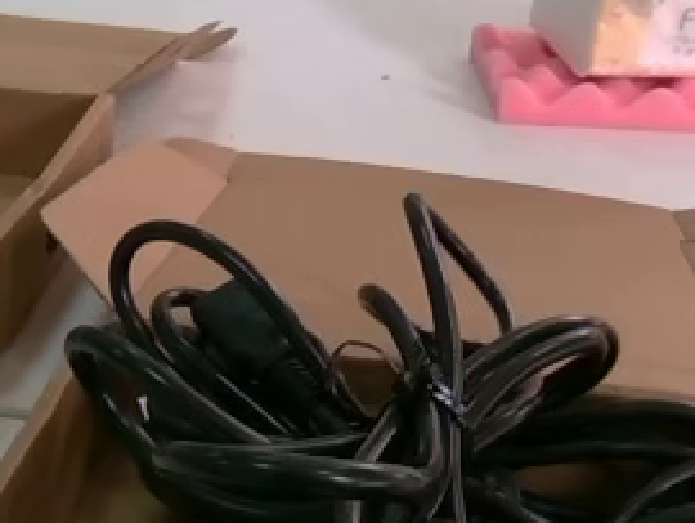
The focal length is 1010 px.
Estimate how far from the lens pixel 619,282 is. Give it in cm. Approximately 43.4 cm
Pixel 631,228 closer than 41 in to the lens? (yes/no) Yes
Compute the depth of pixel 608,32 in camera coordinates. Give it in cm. Approximately 58.4 cm
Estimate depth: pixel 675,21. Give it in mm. Approximately 584 mm
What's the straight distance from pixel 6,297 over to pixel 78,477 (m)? Approximately 0.093 m
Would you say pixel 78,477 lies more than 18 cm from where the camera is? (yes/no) Yes
